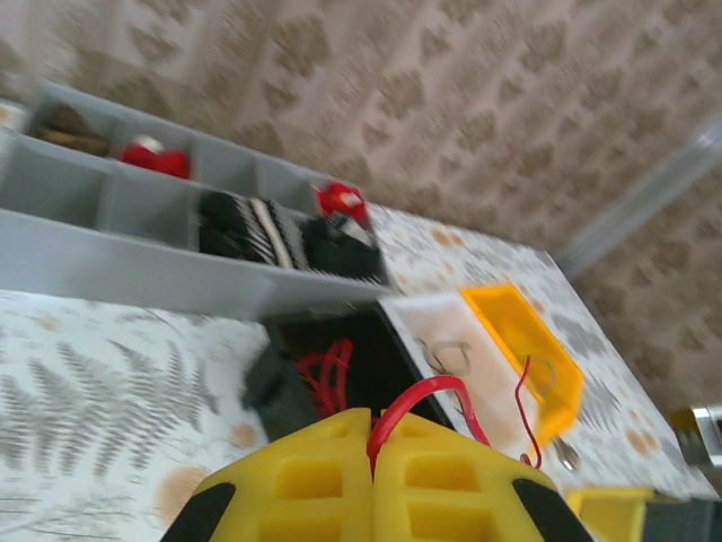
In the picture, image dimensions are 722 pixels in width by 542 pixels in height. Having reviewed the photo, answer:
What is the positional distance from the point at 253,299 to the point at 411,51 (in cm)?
35.6

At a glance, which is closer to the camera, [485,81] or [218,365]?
[218,365]

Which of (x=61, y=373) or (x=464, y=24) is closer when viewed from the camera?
(x=61, y=373)

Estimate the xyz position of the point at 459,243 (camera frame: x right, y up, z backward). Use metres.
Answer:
(0.159, 0.048, -0.738)

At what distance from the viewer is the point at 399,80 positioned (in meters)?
0.549

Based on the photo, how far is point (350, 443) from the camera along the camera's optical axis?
0.248 ft

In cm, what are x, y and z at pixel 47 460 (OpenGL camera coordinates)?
(-19.0, -11.3, -26.1)

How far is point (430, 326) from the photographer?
48.9 centimetres

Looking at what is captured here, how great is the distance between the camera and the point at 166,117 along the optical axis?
1.674ft

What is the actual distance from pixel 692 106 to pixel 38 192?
0.900 m

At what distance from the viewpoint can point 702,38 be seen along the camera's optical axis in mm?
617

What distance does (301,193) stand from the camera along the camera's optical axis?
478 millimetres

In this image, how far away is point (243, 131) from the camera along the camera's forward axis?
0.548m

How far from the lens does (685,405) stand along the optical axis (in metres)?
0.741

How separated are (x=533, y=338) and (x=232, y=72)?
0.470 metres

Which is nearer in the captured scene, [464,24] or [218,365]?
[218,365]

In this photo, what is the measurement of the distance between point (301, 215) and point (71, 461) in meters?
0.258

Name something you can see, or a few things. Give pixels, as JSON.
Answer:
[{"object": "red cable", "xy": [420, 393]}]
